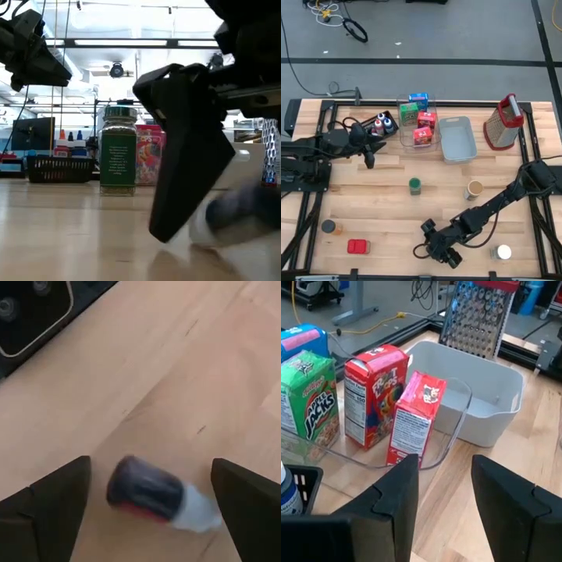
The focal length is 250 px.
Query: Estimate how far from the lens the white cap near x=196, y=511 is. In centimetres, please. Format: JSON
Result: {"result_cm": 10.1}
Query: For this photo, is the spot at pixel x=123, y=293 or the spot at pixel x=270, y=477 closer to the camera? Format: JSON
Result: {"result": "spot at pixel x=270, y=477"}
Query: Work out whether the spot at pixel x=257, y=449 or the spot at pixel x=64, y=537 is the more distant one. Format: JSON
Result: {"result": "spot at pixel x=257, y=449"}
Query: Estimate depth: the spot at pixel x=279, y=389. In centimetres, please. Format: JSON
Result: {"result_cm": 12.7}
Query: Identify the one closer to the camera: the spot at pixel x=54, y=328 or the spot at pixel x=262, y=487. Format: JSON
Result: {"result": "spot at pixel x=262, y=487"}
